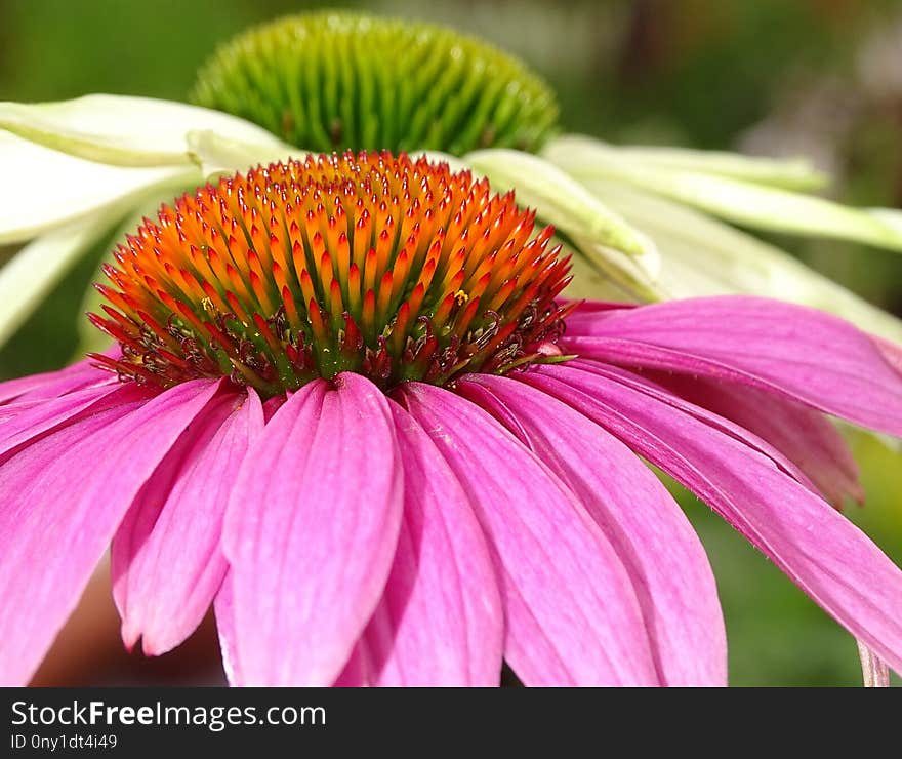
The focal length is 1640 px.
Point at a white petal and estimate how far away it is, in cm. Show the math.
Location: (688, 161)
Edges: (546, 147), (827, 177)
Size in pixels = √((827 − 546)² + (177 − 147)²) = 283 px
Physical size ≈ 2.6 cm
Depth = focal length × physical size ÷ size in pixels = 1640 × 2.6 ÷ 283 = 15.1 cm
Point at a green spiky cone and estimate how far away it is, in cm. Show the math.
Location: (378, 86)
Edges: (200, 71), (557, 105)
Size in pixels = √((557 − 200)² + (105 − 71)²) = 359 px
Physical size ≈ 3.4 cm
Depth = focal length × physical size ÷ size in pixels = 1640 × 3.4 ÷ 359 = 15.5 cm
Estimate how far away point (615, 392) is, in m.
0.114
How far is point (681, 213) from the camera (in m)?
0.146
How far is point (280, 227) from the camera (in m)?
0.115
